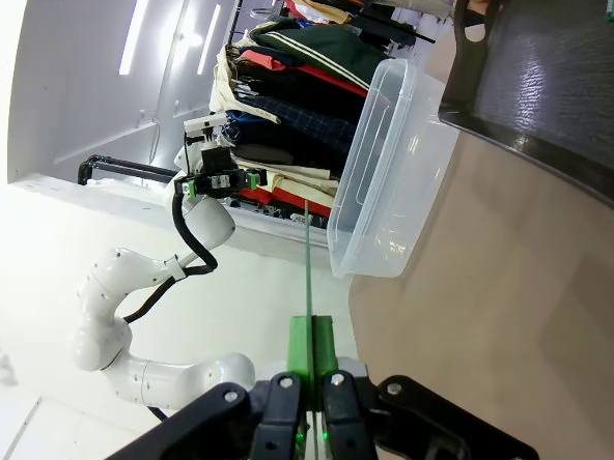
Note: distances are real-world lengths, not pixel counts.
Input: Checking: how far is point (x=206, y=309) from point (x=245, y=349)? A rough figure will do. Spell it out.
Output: thirty-two centimetres
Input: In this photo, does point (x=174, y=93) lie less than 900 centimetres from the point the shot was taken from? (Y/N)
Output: Y
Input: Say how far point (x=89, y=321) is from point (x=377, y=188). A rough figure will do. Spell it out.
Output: sixty-five centimetres
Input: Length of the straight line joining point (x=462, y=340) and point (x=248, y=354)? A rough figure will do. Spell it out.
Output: one hundred eighty-two centimetres
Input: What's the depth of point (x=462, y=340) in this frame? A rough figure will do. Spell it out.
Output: thirty-six centimetres
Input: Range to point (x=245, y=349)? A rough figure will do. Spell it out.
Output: one hundred ninety-nine centimetres
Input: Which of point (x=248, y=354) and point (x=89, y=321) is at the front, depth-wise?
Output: point (x=89, y=321)
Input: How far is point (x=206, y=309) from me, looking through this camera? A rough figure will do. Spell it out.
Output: one hundred ninety-one centimetres
